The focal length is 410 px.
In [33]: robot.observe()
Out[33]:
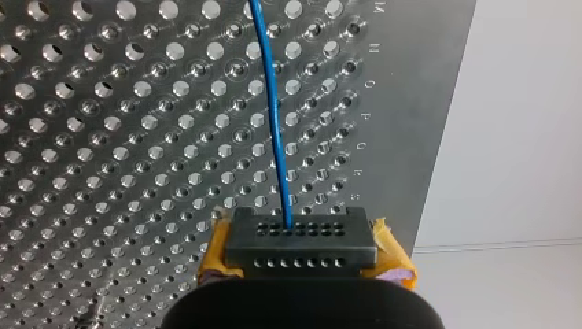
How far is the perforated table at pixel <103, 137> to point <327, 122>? About 5.0 in
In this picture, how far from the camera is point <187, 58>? About 8.4 in
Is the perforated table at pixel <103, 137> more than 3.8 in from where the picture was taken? Yes
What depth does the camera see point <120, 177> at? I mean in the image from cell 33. About 9.9 in
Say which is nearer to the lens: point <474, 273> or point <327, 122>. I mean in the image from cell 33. Point <327, 122>
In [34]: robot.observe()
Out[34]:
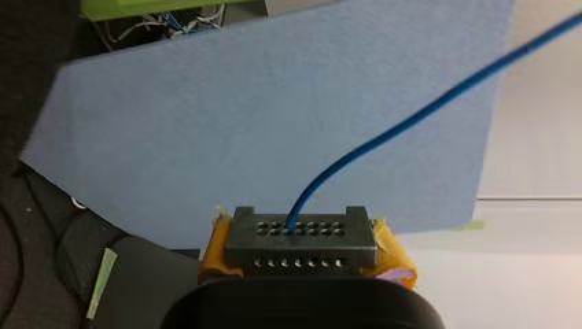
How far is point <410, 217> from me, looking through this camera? About 30.1 in
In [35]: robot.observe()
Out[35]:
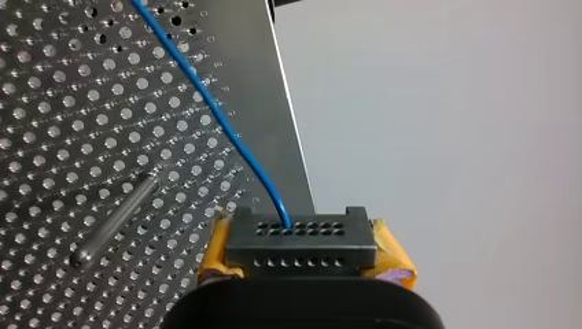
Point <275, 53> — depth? About 13.4 in
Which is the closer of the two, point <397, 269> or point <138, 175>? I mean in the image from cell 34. Point <397, 269>
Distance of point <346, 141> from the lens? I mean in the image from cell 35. About 15.4 in
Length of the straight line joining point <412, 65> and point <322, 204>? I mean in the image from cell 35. About 6.2 in
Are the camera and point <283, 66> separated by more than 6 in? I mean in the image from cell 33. Yes
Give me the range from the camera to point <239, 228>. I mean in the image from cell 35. About 4.6 in
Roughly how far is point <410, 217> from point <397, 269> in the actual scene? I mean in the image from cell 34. About 27.0 in
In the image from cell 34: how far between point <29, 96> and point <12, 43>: About 1.9 in
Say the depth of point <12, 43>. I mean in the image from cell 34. About 14.7 in
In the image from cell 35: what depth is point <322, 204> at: About 16.0 in
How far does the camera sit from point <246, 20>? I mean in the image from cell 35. About 13.1 in
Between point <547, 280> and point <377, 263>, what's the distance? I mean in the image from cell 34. About 37.2 in
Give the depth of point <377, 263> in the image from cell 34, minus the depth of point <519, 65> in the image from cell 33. -29.8 in
